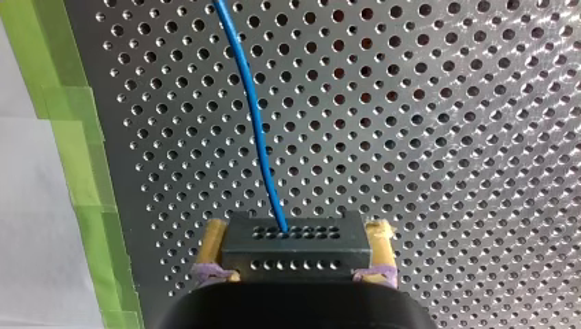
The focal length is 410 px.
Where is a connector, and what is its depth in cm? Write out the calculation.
Location: (295, 240)
Endpoints: (221, 246), (367, 246)
Span in pixels = 367 - 221 = 146 px
Physical span ≈ 4.2 cm
Distance = focal length * physical span / span in pixels = 410 * 4.2 / 146 = 11.8 cm
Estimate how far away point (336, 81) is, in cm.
31.2
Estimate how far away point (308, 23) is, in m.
0.294
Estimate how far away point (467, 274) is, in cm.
39.6
